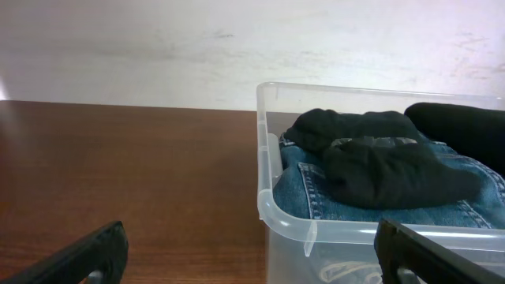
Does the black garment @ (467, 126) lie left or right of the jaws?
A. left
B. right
B
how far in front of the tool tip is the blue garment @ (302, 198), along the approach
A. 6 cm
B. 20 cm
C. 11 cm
C
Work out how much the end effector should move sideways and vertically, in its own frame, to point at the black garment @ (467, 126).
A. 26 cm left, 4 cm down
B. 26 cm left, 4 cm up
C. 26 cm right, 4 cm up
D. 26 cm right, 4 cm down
D
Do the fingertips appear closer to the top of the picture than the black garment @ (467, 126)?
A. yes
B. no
B
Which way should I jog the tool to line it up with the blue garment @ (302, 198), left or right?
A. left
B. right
B
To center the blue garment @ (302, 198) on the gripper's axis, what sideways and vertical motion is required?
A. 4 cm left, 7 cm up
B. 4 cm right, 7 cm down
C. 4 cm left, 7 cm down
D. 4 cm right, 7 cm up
B
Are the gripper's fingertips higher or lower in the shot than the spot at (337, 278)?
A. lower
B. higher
B
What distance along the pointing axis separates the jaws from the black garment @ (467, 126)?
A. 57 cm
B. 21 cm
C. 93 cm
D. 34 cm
B
